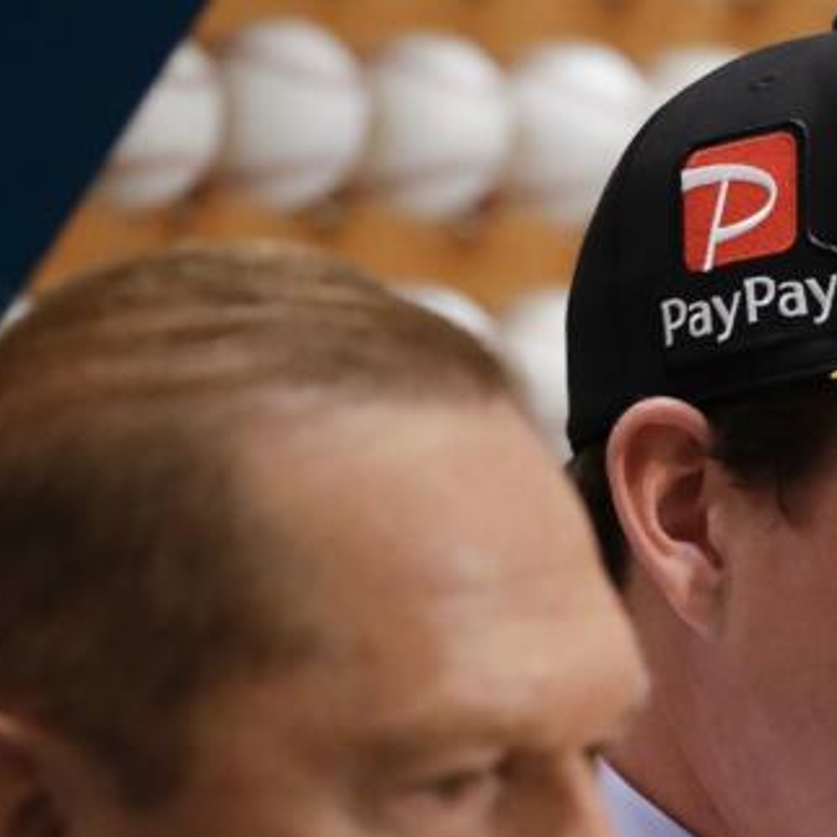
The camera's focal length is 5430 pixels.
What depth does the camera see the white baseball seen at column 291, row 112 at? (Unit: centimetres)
205.0 cm
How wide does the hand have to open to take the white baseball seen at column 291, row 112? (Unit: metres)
0.072 m
